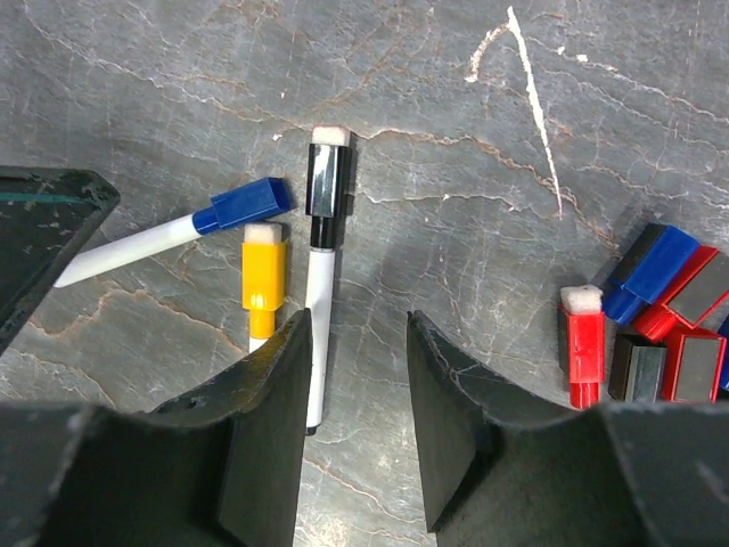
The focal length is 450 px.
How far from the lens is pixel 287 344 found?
0.356ft

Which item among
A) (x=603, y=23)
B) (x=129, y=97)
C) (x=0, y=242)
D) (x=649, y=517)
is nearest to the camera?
(x=649, y=517)

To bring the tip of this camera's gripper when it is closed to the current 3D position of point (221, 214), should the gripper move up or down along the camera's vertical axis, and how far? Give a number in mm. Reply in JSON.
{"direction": "up", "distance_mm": 37}

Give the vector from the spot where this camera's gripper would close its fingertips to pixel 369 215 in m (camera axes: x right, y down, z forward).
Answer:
(0.004, -0.038, 0.009)

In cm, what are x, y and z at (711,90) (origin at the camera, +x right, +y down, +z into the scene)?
(10.8, -5.7, 13.7)

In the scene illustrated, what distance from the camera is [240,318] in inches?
6.76

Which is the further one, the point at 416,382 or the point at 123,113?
the point at 123,113

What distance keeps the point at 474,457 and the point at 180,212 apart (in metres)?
0.145

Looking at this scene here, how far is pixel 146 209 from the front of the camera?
16.9 centimetres

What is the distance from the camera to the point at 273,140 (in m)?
0.158

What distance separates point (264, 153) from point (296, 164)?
12 millimetres

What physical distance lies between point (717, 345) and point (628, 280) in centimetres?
3.5

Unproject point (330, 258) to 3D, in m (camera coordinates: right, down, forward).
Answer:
(-0.012, -0.006, 0.154)

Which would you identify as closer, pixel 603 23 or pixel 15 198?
pixel 15 198

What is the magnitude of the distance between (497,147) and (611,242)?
5.0 centimetres

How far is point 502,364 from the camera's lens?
6.34 inches

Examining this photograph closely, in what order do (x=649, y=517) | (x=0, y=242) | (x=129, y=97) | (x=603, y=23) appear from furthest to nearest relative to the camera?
1. (x=129, y=97)
2. (x=603, y=23)
3. (x=0, y=242)
4. (x=649, y=517)

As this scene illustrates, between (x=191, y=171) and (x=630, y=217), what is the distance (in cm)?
15.5

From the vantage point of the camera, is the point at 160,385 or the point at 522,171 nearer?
the point at 522,171

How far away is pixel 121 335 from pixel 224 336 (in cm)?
4.5

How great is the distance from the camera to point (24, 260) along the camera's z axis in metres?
0.114

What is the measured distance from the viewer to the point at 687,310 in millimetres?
138

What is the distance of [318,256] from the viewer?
153 mm

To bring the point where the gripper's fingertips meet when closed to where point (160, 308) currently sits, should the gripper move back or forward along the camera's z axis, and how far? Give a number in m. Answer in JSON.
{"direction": "forward", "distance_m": 0.026}

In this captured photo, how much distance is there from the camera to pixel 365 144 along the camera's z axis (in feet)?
0.505

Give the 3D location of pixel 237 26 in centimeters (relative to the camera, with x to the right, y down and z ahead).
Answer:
(-4.4, -8.6, 15.3)

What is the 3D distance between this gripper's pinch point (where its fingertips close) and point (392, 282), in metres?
0.022
